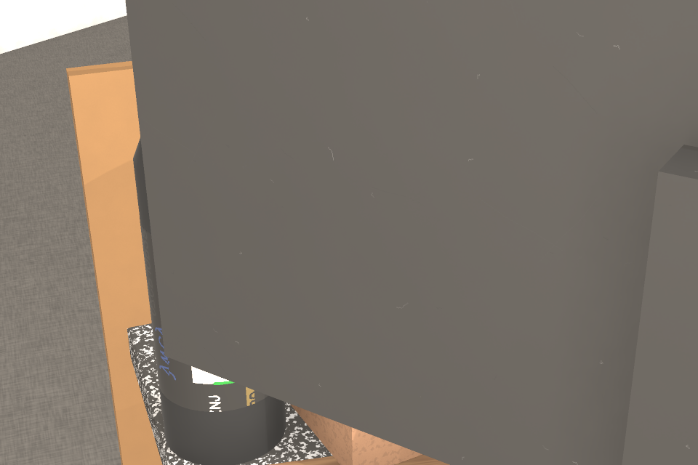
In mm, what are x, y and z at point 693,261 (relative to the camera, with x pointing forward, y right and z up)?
(327, 106, -9)

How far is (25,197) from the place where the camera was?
2.78 meters

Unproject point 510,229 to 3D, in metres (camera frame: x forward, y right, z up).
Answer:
(0.391, 0.059, 0.001)

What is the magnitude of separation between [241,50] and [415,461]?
1.012 ft

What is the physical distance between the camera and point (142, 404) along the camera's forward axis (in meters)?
0.94

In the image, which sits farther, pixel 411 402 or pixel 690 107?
pixel 411 402

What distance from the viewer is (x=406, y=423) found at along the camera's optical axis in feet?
1.51

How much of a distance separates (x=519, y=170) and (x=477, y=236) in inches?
1.34

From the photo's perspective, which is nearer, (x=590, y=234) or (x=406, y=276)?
(x=590, y=234)

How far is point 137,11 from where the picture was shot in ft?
1.48

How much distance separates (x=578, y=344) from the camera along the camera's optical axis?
15.54 inches

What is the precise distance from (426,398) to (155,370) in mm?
330

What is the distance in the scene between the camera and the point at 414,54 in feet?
1.26

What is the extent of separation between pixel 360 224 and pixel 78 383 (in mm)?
1696

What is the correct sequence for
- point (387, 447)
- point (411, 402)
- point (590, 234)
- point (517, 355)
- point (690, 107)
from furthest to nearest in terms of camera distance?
point (387, 447), point (411, 402), point (517, 355), point (590, 234), point (690, 107)

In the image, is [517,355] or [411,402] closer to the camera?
[517,355]

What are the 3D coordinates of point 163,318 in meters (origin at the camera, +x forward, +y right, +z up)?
(0.522, -0.091, -0.042)

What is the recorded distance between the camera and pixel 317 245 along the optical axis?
1.468ft

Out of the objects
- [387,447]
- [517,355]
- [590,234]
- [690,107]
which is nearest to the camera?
[690,107]

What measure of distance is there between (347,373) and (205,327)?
8.1cm

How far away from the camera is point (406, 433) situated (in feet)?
1.51

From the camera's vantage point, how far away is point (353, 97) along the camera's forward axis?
0.41 meters

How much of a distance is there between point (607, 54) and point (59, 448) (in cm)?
166.7
